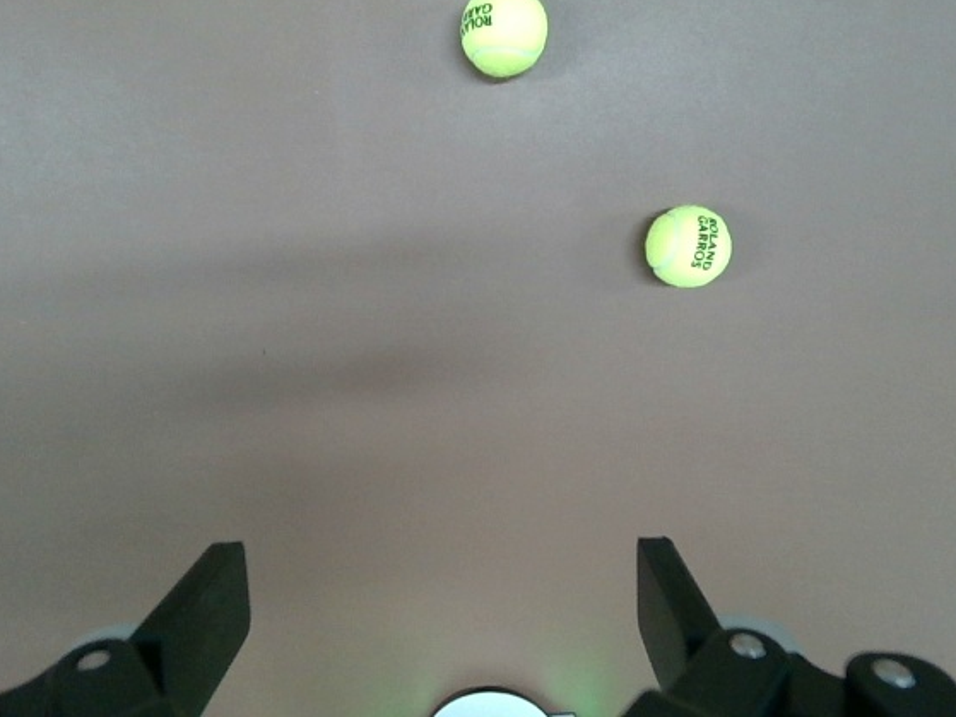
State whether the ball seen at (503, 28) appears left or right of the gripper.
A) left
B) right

B)

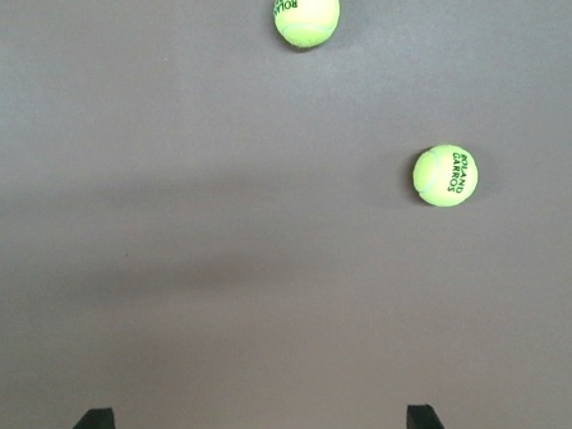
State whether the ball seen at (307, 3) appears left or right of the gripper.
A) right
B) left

A)

